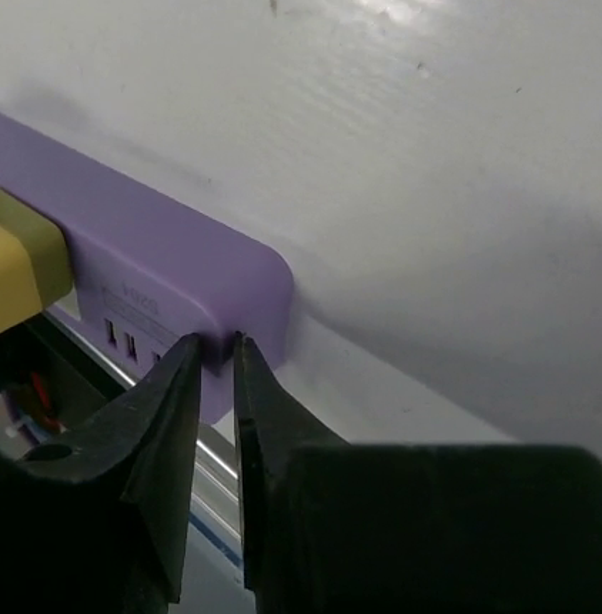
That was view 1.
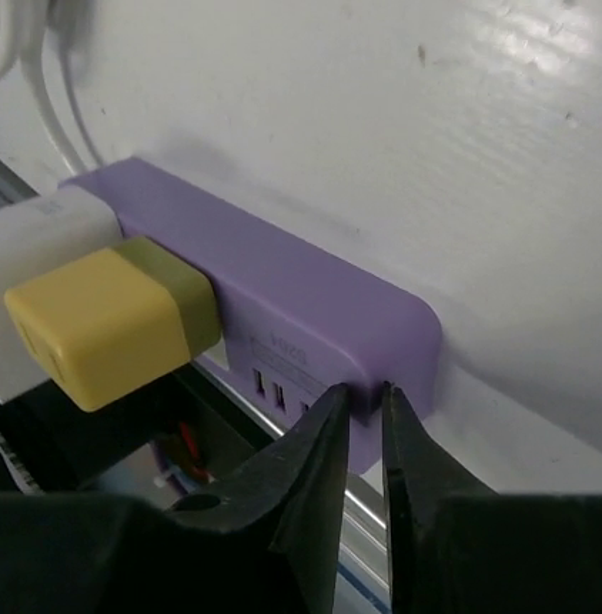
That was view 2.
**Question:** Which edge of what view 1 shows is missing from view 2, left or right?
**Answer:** right

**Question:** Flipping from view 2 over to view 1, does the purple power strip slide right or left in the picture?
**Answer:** left

